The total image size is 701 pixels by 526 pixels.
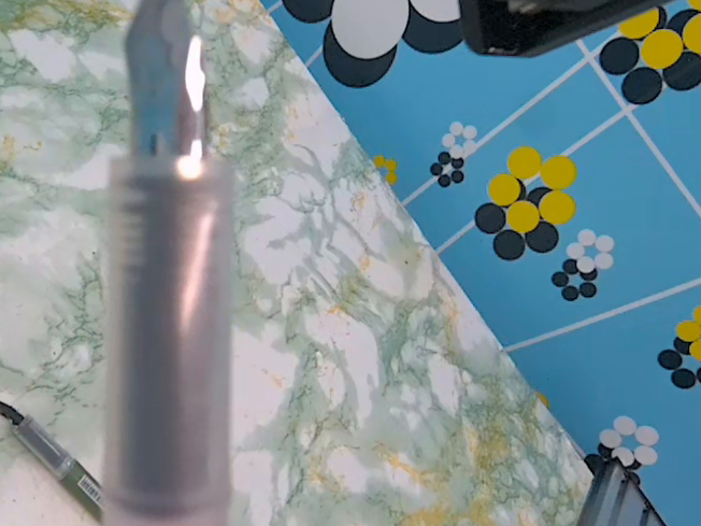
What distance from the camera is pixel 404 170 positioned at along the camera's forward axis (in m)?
0.761

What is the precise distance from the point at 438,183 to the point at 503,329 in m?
0.146

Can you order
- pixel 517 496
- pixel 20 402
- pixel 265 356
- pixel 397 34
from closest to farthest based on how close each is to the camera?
pixel 20 402 < pixel 265 356 < pixel 517 496 < pixel 397 34

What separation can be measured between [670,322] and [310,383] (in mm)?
367

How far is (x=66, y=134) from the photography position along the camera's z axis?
1.376ft

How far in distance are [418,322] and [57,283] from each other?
332mm

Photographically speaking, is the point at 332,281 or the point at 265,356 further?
the point at 332,281

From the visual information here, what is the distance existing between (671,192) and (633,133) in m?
0.054

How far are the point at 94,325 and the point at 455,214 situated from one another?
0.456 m

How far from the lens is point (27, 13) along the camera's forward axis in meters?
0.447

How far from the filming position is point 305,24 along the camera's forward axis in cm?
76.4

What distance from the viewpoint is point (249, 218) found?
1.701 ft

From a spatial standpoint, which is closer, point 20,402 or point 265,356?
point 20,402

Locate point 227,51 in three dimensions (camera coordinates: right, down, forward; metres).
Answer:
(-0.108, -0.169, 0.612)

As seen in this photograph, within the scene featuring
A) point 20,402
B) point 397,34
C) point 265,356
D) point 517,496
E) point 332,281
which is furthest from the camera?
point 397,34

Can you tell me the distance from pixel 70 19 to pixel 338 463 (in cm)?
33.4

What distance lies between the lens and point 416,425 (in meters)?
0.546

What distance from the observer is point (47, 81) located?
0.430m

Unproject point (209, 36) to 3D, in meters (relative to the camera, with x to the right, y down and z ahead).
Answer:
(-0.122, -0.181, 0.606)

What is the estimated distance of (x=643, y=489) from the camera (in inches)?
29.54

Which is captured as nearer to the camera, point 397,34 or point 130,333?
point 130,333

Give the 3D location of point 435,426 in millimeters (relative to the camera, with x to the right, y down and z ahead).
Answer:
(55, 111, 561)

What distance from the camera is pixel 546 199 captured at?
0.721 m
